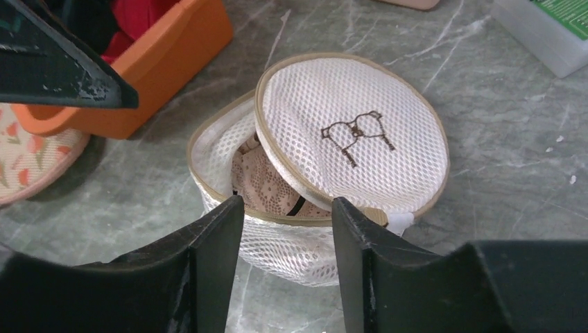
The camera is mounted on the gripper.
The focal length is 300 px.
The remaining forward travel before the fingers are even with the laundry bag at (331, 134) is 8 centimeters.
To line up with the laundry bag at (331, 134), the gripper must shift right.
